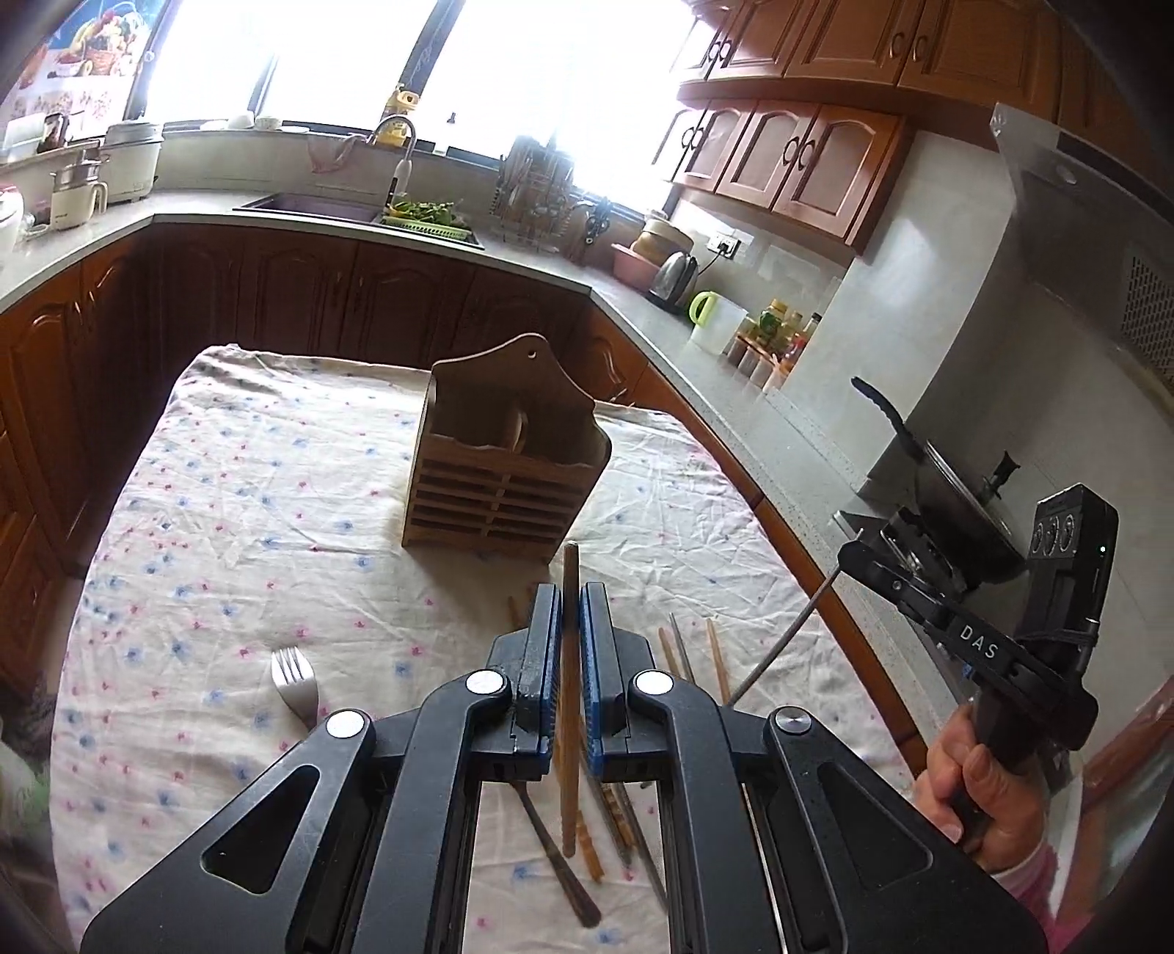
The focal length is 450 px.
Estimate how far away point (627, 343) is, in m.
1.12
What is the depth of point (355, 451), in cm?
43.5
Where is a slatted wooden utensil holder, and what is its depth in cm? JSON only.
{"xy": [511, 445], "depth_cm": 34.0}
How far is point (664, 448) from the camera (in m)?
0.71
